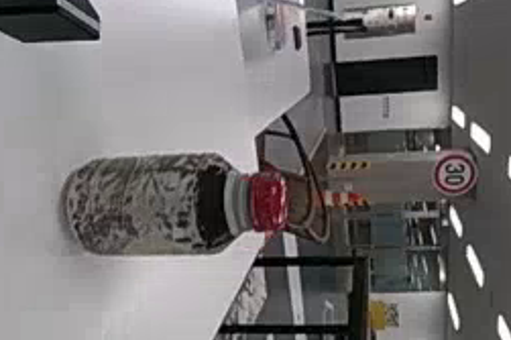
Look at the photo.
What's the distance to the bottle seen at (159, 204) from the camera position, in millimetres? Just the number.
258
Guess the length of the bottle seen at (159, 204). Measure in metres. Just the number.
0.135
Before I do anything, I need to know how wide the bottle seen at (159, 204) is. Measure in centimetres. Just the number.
6.0
